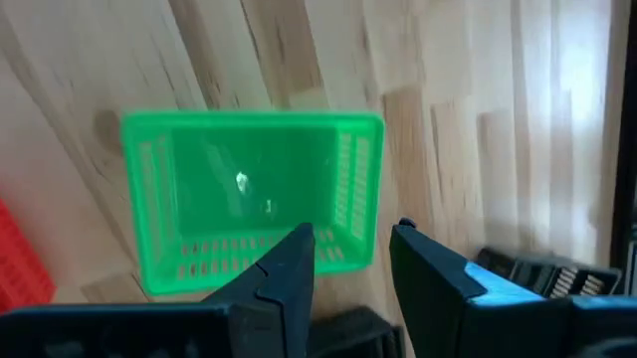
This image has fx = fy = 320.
[request] What is the separation between the fingertips and the red basket @ column 27, row 288? Report lengths in millimetres.
[reply] 210mm
[request] What's the straight-line gap from fingertip to the green basket @ column 240, row 174? Report lengths in millimetres.
[reply] 158mm
